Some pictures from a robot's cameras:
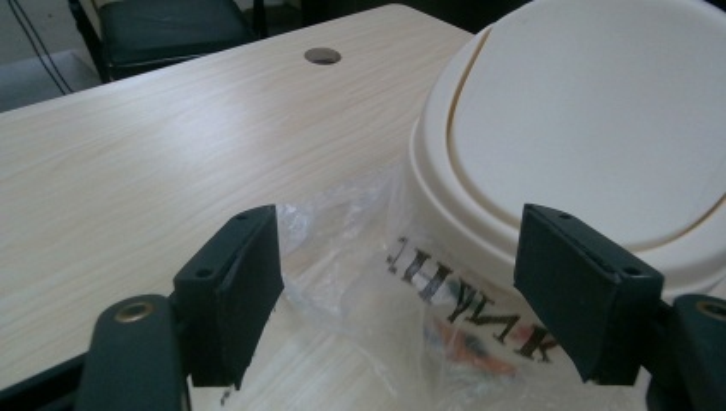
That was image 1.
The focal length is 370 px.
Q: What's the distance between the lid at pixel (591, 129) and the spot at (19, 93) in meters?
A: 1.548
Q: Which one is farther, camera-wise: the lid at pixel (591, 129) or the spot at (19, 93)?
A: spot at (19, 93)
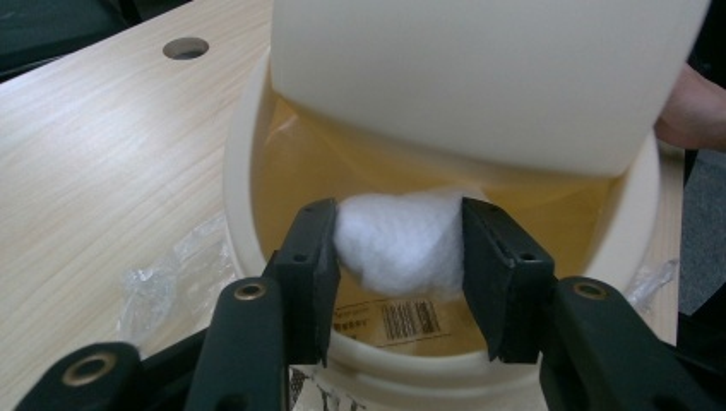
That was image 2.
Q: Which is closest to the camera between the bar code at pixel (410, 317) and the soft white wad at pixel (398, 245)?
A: soft white wad
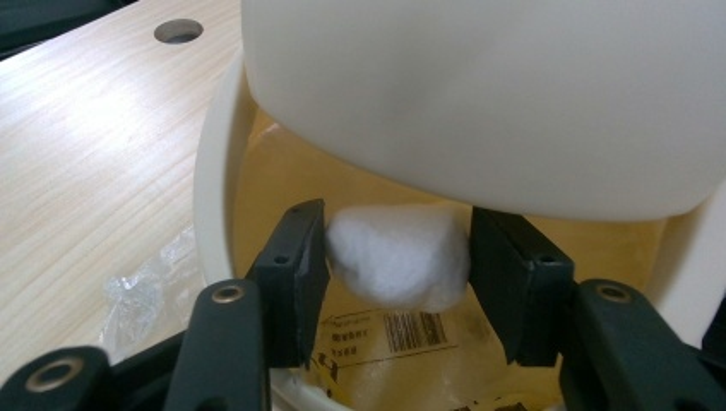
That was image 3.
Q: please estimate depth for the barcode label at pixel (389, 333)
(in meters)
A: 0.221
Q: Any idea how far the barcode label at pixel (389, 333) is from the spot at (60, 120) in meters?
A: 0.321
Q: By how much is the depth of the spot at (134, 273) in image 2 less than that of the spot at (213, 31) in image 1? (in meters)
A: 0.761
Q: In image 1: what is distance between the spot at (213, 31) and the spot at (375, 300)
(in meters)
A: 1.012
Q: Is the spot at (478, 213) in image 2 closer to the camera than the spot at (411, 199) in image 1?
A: Yes.
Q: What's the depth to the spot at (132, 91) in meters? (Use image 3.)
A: 0.337
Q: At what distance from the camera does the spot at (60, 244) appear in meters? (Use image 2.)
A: 0.258
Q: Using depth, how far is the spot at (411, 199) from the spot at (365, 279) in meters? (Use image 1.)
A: 0.124
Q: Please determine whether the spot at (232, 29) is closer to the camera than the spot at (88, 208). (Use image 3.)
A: No.
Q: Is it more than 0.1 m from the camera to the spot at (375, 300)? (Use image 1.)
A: Yes.
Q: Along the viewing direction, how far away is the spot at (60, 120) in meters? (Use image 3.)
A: 0.310
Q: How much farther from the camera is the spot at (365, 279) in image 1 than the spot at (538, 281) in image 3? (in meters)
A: 0.194
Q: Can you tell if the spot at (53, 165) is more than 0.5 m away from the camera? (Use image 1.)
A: No.
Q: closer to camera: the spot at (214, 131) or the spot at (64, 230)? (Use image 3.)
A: spot at (214, 131)
